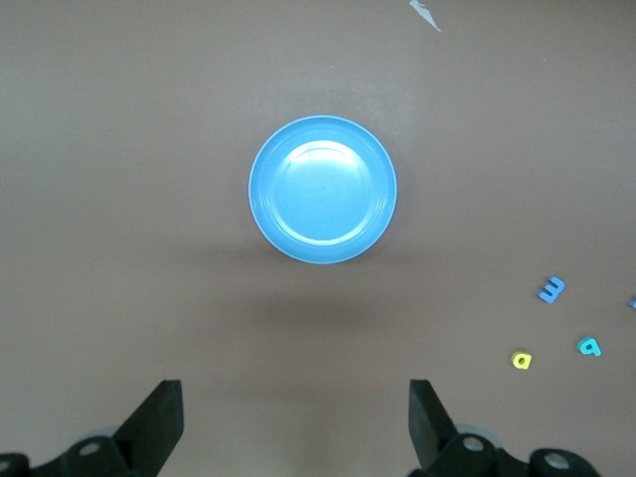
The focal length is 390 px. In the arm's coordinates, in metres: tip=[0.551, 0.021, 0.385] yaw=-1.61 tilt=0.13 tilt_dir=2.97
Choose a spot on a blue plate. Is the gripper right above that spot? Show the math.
Blue plate: at (323, 184)
Where the gripper would land: (318, 229)
Offset right in the picture ≈ 0.009 m
Offset up in the picture ≈ 0.061 m
Picture right, in the arm's axes = (cos(yaw), sin(yaw)) = (cos(-1.61), sin(-1.61)) = (-0.039, -0.999)
Picture up, in the arm's axes = (-sin(yaw), cos(yaw)) = (0.999, -0.039)
Move = offset right · picture right + offset up · picture up = 0.009 · (-0.039, -0.999) + 0.061 · (0.999, -0.039) = (0.061, -0.011) m
Target = tip + move = (0.551, 0.021) + (0.061, -0.011) = (0.612, 0.010) m
Distance to move = √(0.061² + (-0.011)²) = 0.062 m
Lined up (within 0.02 m)? 0.062 ≥ 0.02, so no
